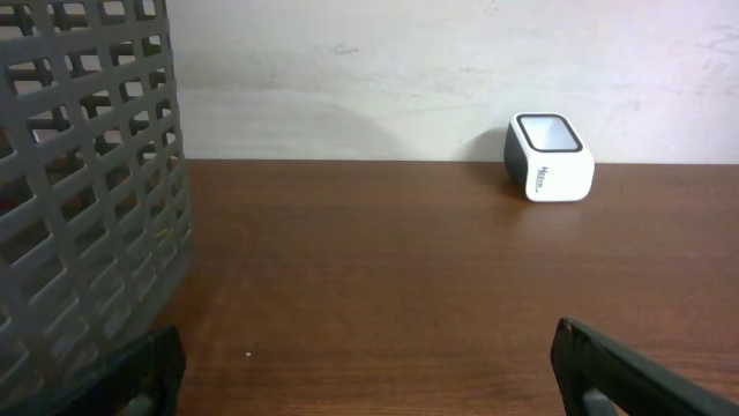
(1) How far does the TCP still need to travel forward to reach the level of the grey basket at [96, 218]?
Options: 5.1 inches | 11.3 inches
Solution: 5.1 inches
(2) Side of the grey basket with respect to the end effector: left or right?
Options: right | left
Solution: left
